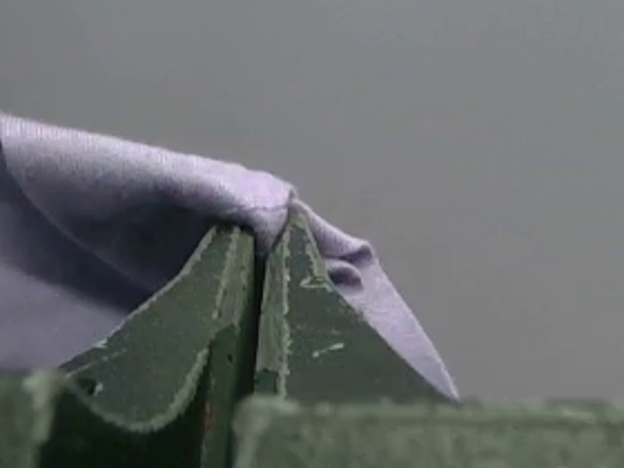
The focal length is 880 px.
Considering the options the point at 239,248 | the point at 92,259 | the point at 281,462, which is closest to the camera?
the point at 281,462

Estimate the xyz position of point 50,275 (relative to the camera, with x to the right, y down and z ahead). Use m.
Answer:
(-0.046, 0.007, 0.154)

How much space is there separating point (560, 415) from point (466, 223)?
574mm

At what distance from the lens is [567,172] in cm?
58.4

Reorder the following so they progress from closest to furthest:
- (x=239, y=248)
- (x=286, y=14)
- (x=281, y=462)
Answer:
(x=281, y=462) < (x=239, y=248) < (x=286, y=14)

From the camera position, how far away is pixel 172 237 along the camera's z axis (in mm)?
144

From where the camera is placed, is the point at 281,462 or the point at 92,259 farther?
the point at 92,259

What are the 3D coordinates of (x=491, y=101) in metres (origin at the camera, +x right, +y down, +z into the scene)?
(0.119, -0.089, 0.577)

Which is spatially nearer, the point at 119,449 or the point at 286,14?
the point at 119,449

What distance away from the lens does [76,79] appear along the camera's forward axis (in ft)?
1.97

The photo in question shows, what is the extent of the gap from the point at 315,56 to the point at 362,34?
1.37 inches

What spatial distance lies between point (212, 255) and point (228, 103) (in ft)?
1.59

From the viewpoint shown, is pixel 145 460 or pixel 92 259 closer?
pixel 145 460

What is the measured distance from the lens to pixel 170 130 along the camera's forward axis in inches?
23.72

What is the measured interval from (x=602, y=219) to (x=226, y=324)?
1.756 ft

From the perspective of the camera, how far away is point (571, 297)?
60.7 centimetres

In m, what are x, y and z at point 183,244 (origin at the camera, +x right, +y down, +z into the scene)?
(-0.021, 0.001, 0.145)

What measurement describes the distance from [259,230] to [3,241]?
0.05 metres

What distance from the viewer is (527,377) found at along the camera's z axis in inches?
24.62

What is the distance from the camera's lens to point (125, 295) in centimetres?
15.3

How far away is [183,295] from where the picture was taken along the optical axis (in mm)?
104

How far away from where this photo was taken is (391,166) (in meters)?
0.59
